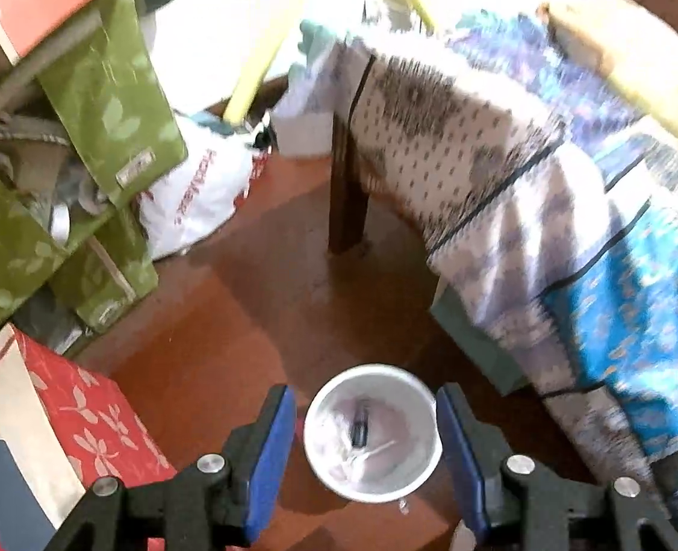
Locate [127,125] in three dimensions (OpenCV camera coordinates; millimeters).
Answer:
(-264, -189, 380)

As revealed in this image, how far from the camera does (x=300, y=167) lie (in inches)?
37.20

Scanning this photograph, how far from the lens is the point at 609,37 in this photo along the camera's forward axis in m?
0.480

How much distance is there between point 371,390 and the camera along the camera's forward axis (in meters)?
0.570

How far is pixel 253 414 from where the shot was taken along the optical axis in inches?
25.45

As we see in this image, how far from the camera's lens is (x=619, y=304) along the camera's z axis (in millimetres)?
292

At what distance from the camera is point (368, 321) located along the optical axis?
747 millimetres

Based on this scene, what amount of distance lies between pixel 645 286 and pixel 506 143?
199 millimetres

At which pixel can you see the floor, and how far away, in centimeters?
(222, 335), 71.8 centimeters

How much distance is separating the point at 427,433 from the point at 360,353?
0.252 meters

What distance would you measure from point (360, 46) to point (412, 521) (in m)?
0.747

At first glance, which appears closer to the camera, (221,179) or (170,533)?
(170,533)

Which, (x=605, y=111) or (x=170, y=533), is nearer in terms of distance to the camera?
(x=170, y=533)

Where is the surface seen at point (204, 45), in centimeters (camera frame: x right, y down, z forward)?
(-35.6, -59.7, 77.7)

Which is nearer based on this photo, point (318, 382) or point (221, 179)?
point (318, 382)

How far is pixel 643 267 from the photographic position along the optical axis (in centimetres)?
27.6

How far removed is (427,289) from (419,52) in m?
0.525

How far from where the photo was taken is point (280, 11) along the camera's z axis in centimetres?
82.6
